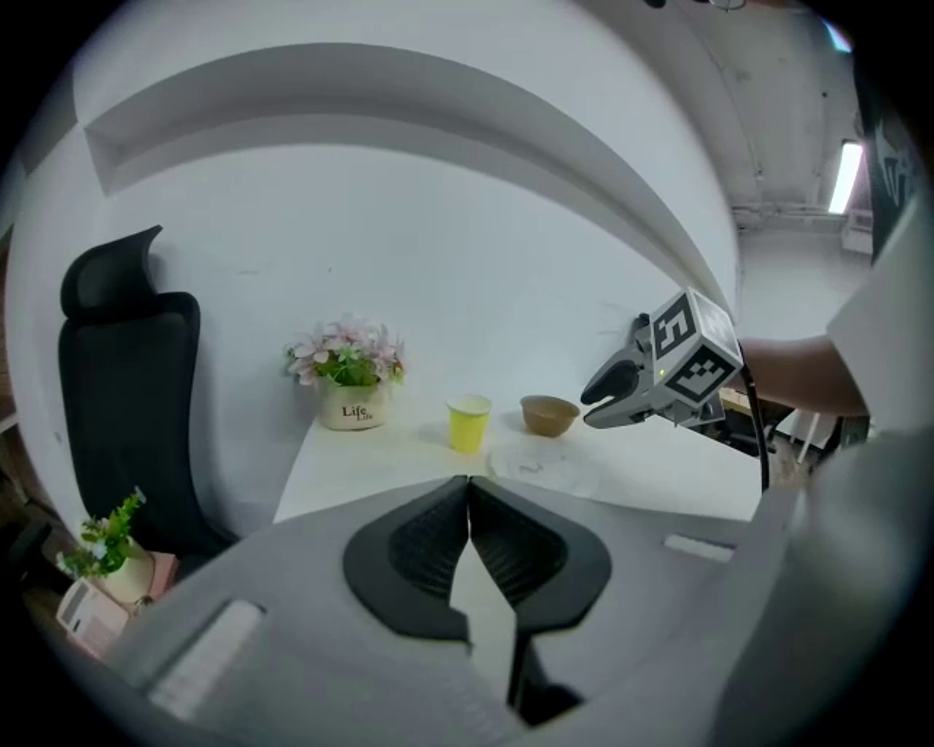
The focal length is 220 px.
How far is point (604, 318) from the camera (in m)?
0.740
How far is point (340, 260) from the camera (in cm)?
37.8
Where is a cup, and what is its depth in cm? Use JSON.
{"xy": [470, 419], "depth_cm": 30.9}
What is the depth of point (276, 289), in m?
0.339
